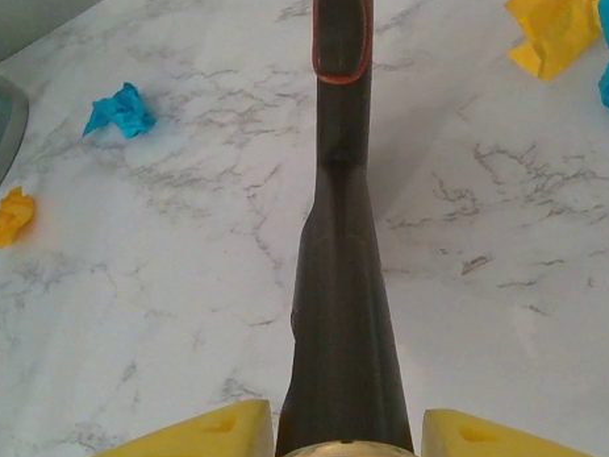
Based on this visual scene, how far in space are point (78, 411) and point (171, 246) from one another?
12.0cm

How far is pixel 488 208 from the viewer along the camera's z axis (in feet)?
0.773

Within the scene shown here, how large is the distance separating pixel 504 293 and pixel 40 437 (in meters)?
0.316

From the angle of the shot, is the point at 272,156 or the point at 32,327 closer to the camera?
the point at 272,156

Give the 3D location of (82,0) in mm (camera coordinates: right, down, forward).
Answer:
(-271, -279, 657)

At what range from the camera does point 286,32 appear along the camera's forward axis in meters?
0.383

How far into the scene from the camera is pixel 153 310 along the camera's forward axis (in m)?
0.342

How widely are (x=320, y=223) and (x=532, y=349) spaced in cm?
12.1

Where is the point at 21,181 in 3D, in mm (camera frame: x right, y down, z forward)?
(-278, -47, 534)

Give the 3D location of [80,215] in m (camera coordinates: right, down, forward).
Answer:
(-0.184, -0.011, 0.443)

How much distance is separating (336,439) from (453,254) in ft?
0.570

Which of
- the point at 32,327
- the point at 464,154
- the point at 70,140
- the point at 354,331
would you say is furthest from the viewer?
the point at 70,140

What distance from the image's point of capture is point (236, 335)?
293mm

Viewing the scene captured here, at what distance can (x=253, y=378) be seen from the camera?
0.899ft

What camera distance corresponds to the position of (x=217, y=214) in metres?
0.344

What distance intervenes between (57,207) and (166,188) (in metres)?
0.142

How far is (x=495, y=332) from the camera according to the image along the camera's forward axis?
0.211 meters

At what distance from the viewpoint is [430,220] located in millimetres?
251

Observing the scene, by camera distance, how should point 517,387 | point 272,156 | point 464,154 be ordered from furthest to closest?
point 272,156, point 464,154, point 517,387

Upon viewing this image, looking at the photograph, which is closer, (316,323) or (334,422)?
(334,422)

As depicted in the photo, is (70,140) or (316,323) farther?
(70,140)

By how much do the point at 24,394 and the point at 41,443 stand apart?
49 millimetres

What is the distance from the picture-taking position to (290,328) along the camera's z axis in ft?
0.898
